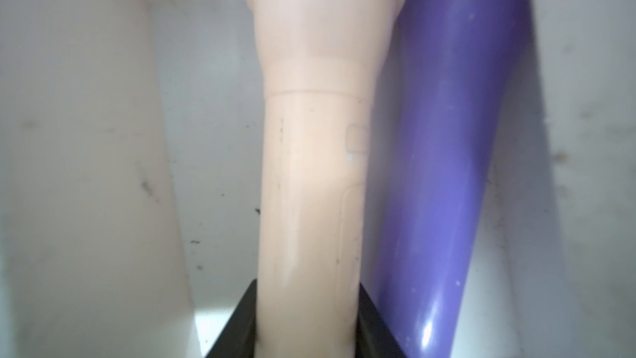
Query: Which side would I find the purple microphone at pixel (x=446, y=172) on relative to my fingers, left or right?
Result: right
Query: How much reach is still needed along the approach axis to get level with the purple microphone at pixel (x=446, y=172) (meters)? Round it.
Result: 0.01
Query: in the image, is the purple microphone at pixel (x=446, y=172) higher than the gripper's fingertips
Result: yes
